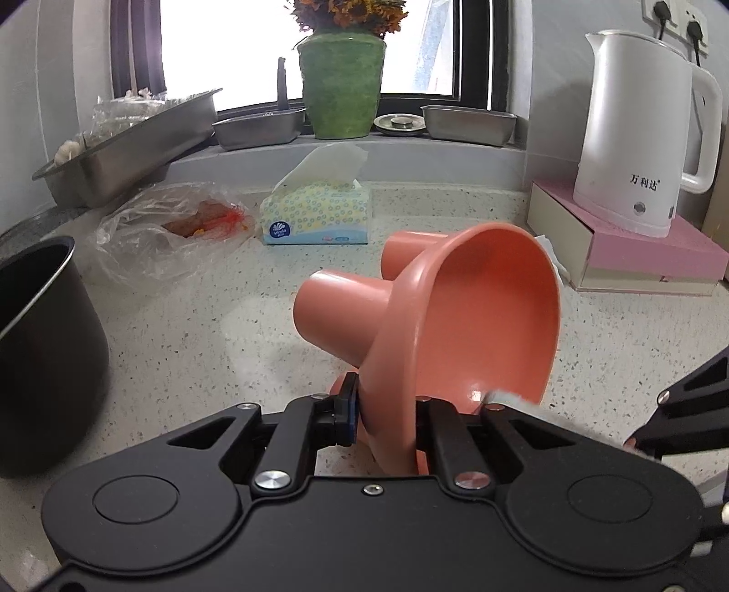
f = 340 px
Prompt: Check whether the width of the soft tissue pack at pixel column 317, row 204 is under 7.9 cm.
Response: no

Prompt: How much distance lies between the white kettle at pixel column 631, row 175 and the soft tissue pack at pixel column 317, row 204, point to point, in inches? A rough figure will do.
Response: 14

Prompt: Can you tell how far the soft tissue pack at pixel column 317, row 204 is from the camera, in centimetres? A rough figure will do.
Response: 38

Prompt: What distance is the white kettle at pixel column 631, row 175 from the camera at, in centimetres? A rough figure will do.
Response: 27

